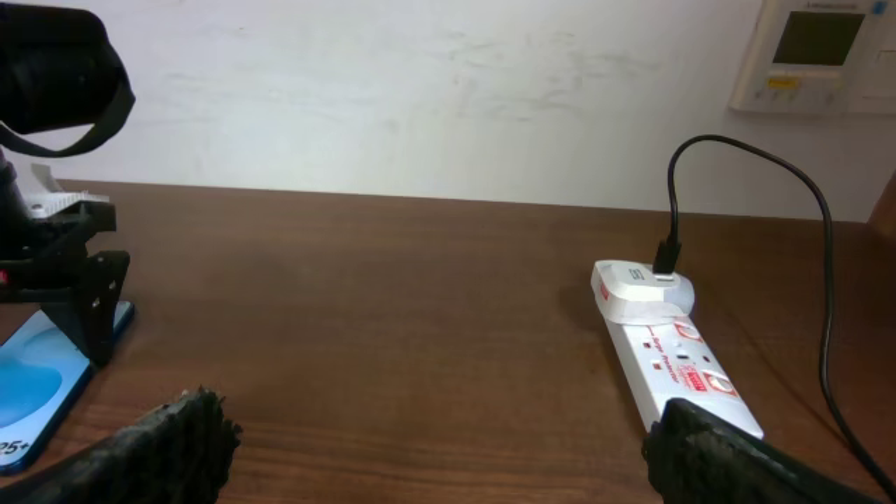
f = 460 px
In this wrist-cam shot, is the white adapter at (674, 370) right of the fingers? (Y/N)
Y
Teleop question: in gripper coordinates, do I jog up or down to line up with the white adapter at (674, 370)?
down
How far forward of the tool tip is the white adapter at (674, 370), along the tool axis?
17.9 centimetres
